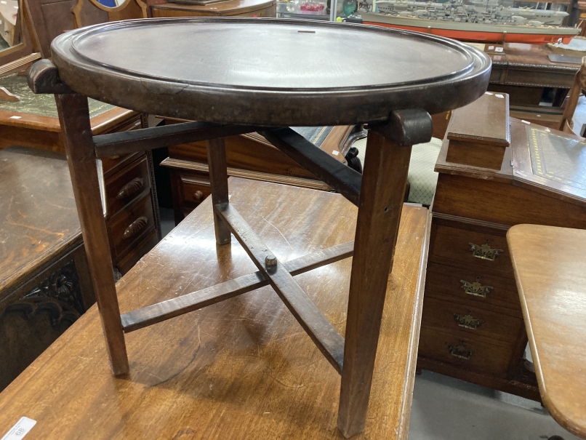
Prompt: Estimate the distance between the camera and the drawer front located at (470, 320).
A) 0.4 metres
B) 1.6 metres
C) 0.8 metres
D) 0.2 metres
Response: B

Prompt: Is the wooden table leg located at (373, 261) more than 0.03 metres in width?
A) No
B) Yes
Response: B

Prompt: Distance, the drawer front located at (470, 320) to the circular tabletop located at (270, 68)?
A) 0.7 metres
B) 0.5 metres
C) 1.0 metres
Response: C

Prompt: How do the circular tabletop located at (270, 68) and the red ship hull located at (482, 34) compare, which is closer to the camera?
A) the circular tabletop
B) the red ship hull
Response: A

Prompt: In the real world, how long is the circular tabletop located at (270, 68)?
A) 0.6 metres
B) 0.3 metres
Response: A

